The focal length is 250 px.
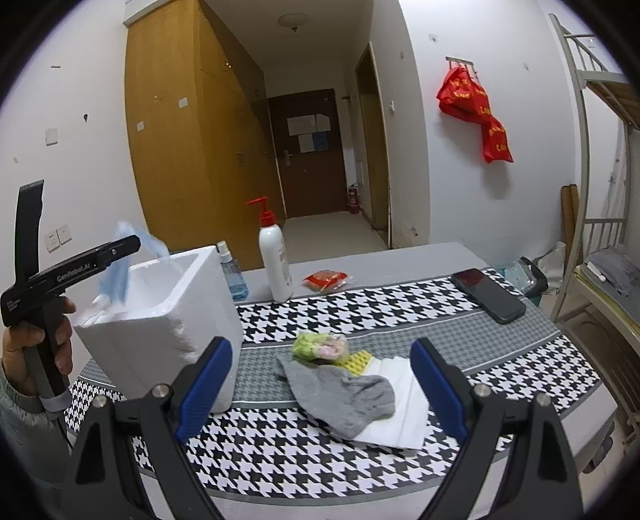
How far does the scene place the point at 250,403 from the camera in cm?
27.1

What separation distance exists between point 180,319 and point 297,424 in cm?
17.1

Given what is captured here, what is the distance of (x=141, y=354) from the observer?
0.201 m

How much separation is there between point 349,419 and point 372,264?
39.3 cm

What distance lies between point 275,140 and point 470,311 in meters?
3.853

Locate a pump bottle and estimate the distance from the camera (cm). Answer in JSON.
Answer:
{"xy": [274, 262], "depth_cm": 43.3}

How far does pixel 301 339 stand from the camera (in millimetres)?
323

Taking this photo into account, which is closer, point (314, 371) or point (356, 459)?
point (356, 459)

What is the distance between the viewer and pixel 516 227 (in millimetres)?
1320

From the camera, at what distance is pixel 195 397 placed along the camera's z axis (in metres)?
0.071

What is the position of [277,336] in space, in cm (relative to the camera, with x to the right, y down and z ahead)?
(-7.0, 10.4, 38.5)

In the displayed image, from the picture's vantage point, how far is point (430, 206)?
4.210 ft

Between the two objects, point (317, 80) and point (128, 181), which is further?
point (317, 80)

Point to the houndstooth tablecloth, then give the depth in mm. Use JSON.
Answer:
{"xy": [400, 304], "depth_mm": 412}

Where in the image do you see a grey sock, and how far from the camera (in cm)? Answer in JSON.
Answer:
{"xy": [340, 394], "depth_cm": 24.5}

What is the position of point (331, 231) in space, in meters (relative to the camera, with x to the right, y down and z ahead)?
(0.139, -0.523, 3.143)

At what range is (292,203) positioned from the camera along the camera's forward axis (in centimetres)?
388.4

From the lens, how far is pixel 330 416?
21.7 cm

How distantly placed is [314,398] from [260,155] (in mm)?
2883

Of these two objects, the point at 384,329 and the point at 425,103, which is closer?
the point at 384,329
